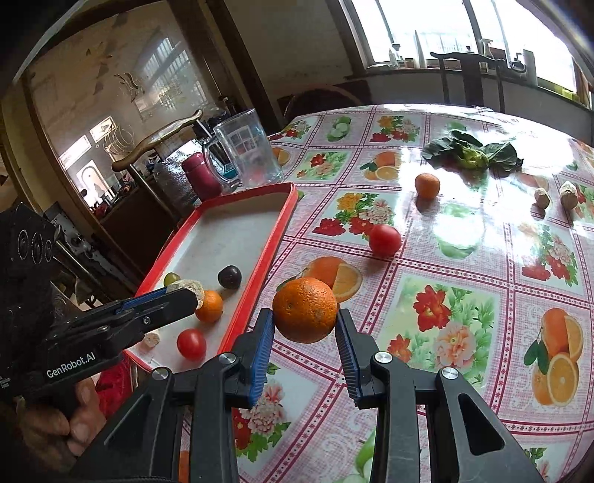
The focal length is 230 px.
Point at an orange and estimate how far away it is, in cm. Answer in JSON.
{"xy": [306, 305], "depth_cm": 11.1}
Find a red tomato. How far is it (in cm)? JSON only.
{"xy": [190, 341], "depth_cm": 19.0}
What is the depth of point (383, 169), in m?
0.330
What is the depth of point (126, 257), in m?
0.970
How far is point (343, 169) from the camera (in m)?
0.368
